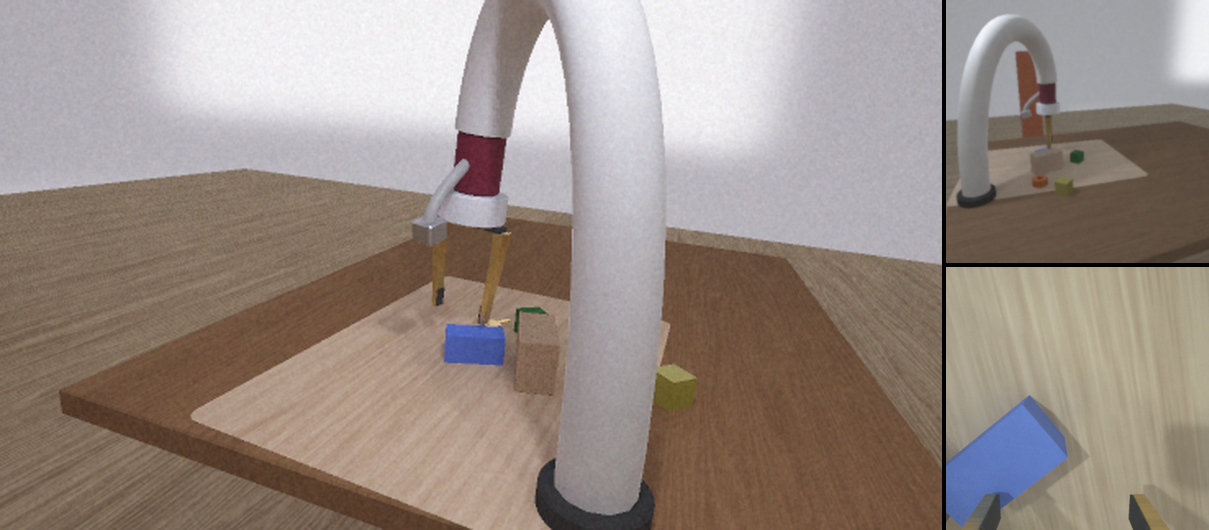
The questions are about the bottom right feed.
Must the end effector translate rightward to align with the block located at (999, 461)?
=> no
